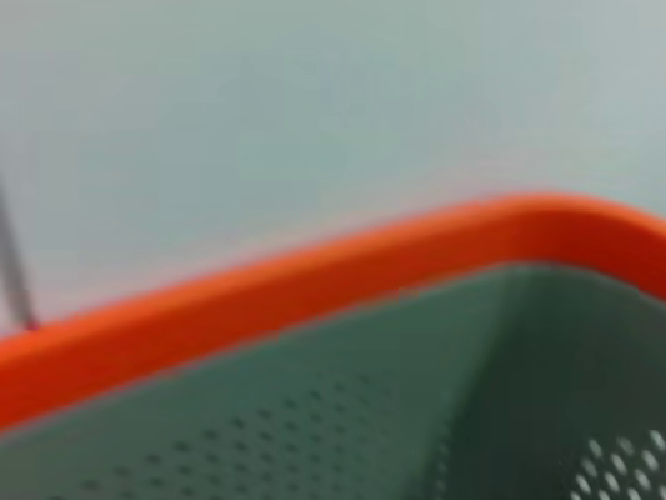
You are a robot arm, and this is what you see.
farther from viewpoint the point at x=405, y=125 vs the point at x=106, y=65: The point at x=405, y=125
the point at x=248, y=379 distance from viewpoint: 0.246 m
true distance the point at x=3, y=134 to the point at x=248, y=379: 0.108 m
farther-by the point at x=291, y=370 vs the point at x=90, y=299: 0.042 m
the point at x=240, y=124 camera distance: 0.215 m
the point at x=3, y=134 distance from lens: 0.180 m
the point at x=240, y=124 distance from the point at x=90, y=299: 0.065 m
